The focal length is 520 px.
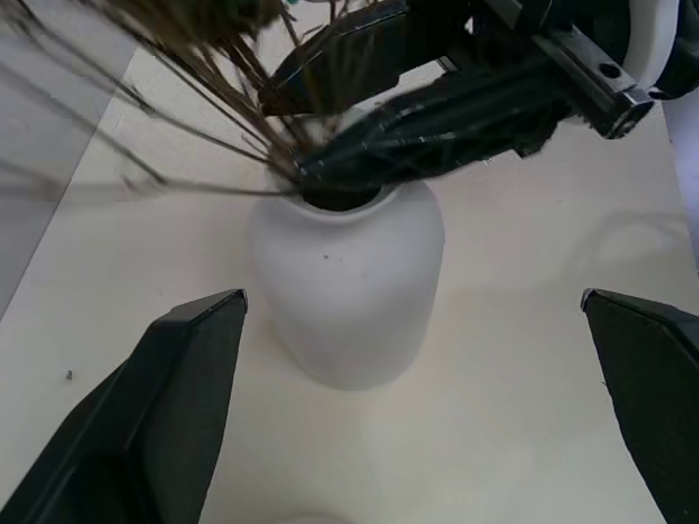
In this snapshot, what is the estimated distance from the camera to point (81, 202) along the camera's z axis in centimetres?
33.8

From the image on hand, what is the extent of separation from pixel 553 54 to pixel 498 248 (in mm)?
186

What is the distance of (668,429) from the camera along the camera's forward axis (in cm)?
7.5

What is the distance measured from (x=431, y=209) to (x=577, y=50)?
0.077 meters

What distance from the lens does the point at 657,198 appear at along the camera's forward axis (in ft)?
1.034

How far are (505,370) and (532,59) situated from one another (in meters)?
0.181

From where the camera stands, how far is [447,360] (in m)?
0.275

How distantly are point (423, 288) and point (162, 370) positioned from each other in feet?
0.460

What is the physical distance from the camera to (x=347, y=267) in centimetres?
17.4

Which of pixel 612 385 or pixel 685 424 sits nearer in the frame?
pixel 685 424

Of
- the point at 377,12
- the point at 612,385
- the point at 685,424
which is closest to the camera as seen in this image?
the point at 685,424

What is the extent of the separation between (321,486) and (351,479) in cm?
1.5

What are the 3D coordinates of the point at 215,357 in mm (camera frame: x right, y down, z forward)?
(-22, 16, 86)

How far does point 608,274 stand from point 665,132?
0.123 m

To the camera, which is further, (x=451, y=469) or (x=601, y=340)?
(x=451, y=469)

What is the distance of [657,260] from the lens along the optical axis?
0.970 ft

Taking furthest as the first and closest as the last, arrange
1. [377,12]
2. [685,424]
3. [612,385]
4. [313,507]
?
1. [313,507]
2. [377,12]
3. [612,385]
4. [685,424]

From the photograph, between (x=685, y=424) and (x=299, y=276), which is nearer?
(x=685, y=424)

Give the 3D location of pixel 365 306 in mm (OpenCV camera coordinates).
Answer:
(6, 16, 184)

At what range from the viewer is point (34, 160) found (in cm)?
35.4

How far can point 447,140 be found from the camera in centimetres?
13.0

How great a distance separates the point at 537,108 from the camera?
133 millimetres

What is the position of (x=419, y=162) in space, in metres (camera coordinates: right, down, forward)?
(0.018, -0.026, 0.134)
